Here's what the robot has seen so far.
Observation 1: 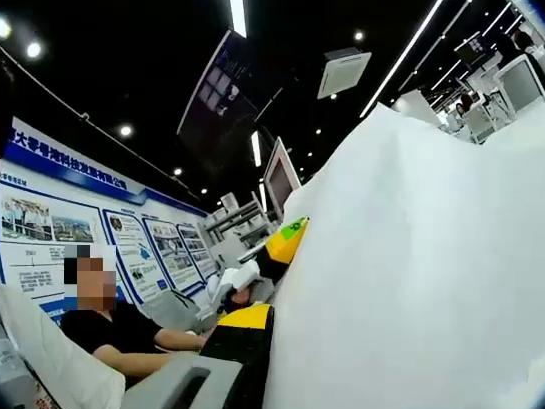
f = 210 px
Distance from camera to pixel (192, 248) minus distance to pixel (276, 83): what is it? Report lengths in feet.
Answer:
The gap is 9.6 feet.
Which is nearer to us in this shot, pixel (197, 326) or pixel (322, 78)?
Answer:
Pixel (197, 326).
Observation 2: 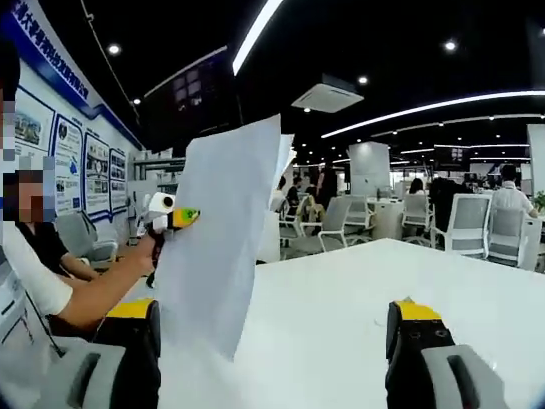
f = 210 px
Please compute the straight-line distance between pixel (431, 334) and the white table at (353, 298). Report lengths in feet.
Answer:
They're about 1.5 feet apart.
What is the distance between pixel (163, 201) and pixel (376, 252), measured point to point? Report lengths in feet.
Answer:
Looks like 2.6 feet.
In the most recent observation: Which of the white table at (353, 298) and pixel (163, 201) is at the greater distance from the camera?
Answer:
Probably the white table at (353, 298).
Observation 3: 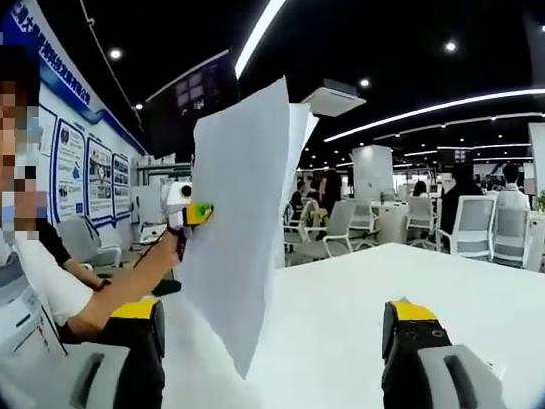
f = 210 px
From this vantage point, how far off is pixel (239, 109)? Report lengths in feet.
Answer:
The depth is 0.7 feet.
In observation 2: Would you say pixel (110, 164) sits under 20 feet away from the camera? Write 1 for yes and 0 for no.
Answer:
1
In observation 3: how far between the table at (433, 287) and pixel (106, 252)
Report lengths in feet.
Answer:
That's roughly 8.6 feet.
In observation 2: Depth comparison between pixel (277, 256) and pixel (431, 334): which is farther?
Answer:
That would be pixel (277, 256).
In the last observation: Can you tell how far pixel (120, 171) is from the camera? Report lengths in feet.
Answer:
Somewhere near 10.5 feet.
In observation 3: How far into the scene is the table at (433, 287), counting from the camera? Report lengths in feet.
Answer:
Roughly 1.4 feet from the viewpoint.
